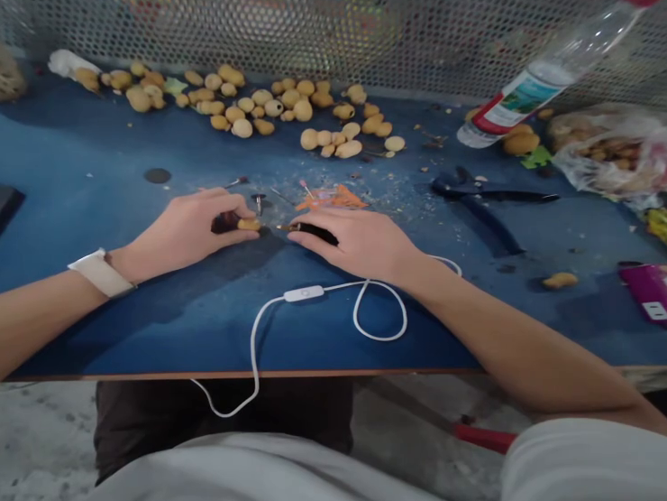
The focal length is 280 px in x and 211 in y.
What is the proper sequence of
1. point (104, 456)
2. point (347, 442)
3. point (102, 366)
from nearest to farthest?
point (102, 366)
point (104, 456)
point (347, 442)

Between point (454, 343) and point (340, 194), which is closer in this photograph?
point (454, 343)

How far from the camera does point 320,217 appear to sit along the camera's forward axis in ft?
1.004

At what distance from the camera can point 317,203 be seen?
1.258 ft

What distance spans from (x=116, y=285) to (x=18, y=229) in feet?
0.575

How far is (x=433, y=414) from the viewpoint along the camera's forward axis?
1.128 metres

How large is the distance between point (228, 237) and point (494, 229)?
0.372 meters

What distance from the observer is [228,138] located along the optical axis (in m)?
0.399

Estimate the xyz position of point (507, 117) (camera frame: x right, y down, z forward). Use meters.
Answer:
(0.234, -0.247, 0.490)

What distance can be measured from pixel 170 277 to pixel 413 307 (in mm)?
275

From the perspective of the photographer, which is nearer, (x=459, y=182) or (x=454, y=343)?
(x=454, y=343)

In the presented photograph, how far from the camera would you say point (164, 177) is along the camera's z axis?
1.078 feet

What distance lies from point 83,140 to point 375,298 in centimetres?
45.9

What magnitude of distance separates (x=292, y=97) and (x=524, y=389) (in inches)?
21.74

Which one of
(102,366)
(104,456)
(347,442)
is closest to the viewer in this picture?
(102,366)

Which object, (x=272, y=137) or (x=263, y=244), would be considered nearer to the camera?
(x=263, y=244)

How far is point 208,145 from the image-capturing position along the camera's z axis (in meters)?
0.380

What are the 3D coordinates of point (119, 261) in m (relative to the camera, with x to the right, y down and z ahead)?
(-0.186, 0.011, 0.210)

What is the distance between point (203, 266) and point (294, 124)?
337 mm

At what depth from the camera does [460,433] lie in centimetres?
114.3

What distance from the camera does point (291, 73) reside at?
18.55 inches

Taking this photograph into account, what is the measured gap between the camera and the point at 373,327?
1.037ft

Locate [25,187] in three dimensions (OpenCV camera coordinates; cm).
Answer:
(-35.7, -10.2, 26.1)
